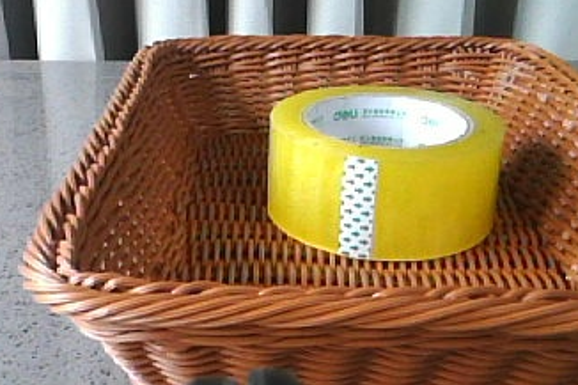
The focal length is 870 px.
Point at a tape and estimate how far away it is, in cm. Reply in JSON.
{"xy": [383, 172], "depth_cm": 37.2}
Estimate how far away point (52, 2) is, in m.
0.75
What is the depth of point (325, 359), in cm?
27.1
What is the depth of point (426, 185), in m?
0.38
